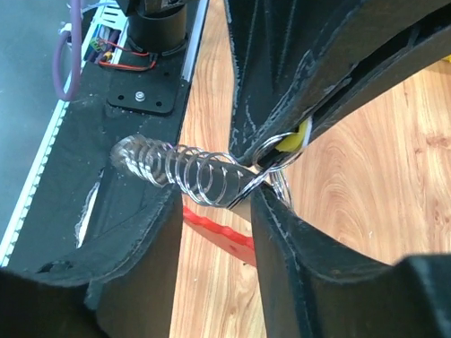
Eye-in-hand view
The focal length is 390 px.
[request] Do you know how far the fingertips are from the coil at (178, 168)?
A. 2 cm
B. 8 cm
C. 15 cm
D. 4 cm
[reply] A. 2 cm
